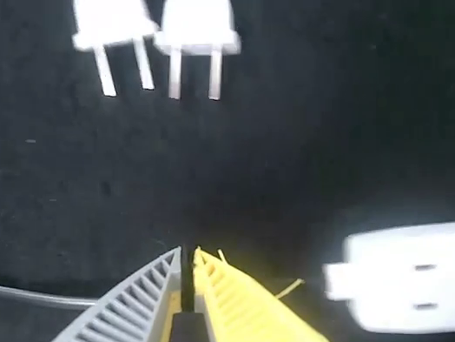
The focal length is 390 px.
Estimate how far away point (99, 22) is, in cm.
11.5
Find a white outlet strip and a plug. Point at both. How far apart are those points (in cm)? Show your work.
White outlet strip: pixel (440, 278), depth ≈ 11.1 cm
Plug: pixel (197, 28), depth ≈ 11.5 cm
Gap in the image plane ≈ 9.9 cm
Depth gap = 11.5 − 11.1 = 0.4 cm
Distance = √(gap in the image plane² + depth gap²) = √(9.9² + 0.4²) = 9.9 cm
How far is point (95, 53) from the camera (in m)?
0.128
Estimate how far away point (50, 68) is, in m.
0.129
